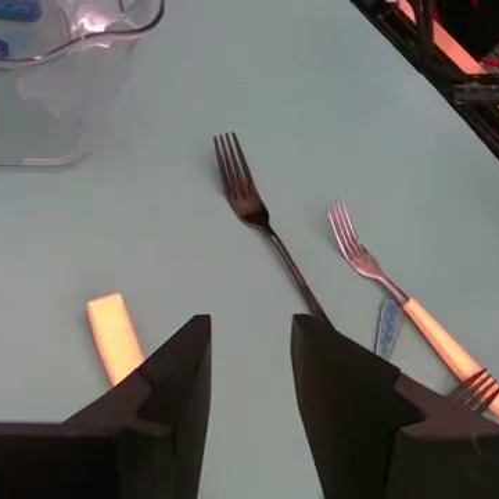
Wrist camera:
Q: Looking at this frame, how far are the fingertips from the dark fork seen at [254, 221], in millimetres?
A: About 201 millimetres.
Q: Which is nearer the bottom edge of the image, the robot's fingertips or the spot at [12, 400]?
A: The spot at [12, 400].
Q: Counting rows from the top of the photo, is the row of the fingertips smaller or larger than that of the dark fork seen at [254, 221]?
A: Larger.
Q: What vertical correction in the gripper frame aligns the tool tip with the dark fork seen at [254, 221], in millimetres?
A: 28 millimetres down.
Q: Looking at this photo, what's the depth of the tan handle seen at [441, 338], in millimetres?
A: About 324 millimetres.
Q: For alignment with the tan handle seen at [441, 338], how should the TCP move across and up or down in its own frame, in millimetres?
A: 159 millimetres right and 114 millimetres down.
